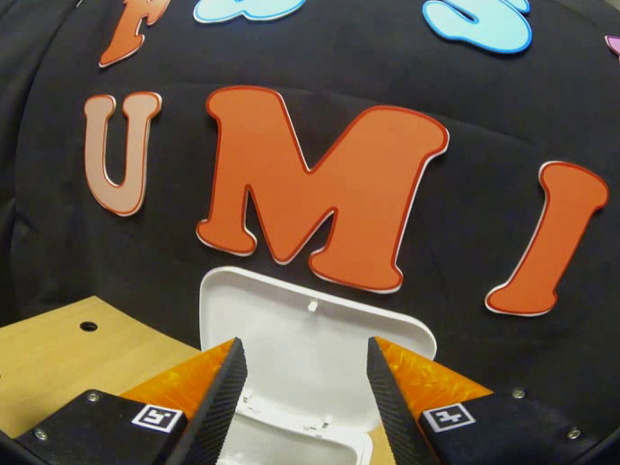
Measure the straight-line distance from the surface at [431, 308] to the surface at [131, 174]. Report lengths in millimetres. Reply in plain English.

The segment joining the surface at [431, 308] and the surface at [131, 174] has a length of 596 millimeters.

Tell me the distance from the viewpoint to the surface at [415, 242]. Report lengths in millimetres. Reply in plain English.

The depth of the surface at [415, 242] is 373 millimeters.

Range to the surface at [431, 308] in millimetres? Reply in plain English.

The estimated depth of the surface at [431, 308] from the camera is 401 millimeters.

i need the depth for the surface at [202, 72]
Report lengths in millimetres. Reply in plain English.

Seen from the camera, the surface at [202, 72] lies at a depth of 372 millimeters.

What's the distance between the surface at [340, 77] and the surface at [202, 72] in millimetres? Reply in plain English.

Going straight from the surface at [340, 77] to the surface at [202, 72] covers 229 millimeters.

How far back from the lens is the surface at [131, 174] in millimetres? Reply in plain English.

The surface at [131, 174] has a depth from the camera of 469 millimeters.

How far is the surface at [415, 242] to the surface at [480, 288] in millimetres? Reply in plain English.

The surface at [415, 242] and the surface at [480, 288] are 137 millimeters apart.

